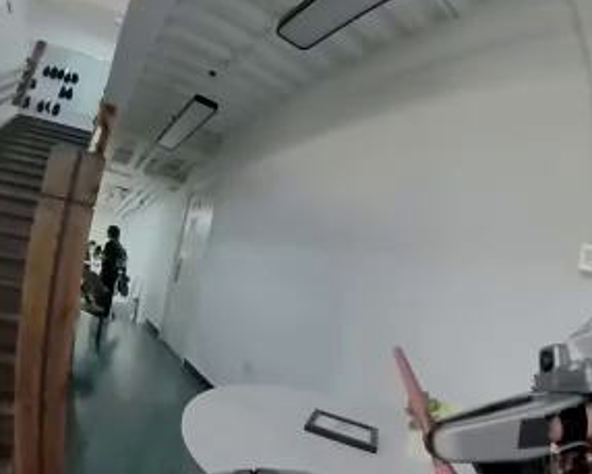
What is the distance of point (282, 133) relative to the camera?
2.625m

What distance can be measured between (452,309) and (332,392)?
73.7 centimetres

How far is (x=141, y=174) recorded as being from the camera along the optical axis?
4.468 meters

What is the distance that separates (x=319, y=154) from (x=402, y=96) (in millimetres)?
648

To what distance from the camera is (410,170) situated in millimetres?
1537

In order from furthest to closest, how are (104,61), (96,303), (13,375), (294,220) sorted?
(104,61)
(96,303)
(294,220)
(13,375)

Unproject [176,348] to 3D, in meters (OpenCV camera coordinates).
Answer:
(-1.366, 1.247, 3.241)

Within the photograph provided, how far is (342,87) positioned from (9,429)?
8.813 feet

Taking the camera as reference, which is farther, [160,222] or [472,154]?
[160,222]

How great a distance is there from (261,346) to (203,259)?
1.501 metres

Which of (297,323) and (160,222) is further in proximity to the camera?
(160,222)

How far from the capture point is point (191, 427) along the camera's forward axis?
451 mm

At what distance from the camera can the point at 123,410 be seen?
168.0cm

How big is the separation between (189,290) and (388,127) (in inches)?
102.34

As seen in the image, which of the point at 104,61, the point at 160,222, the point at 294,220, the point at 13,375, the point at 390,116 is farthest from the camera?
the point at 104,61

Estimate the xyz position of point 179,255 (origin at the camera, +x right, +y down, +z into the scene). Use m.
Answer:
(-1.501, 0.202, 3.880)

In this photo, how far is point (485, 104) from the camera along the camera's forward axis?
1.314 meters

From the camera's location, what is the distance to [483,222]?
118.5 centimetres

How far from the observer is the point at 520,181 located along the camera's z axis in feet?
3.649

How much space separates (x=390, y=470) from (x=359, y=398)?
0.945 metres

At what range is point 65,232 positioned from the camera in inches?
29.70

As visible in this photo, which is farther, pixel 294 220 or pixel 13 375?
pixel 294 220

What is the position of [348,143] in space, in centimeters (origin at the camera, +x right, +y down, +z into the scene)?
(32.0, -56.9, 194.8)
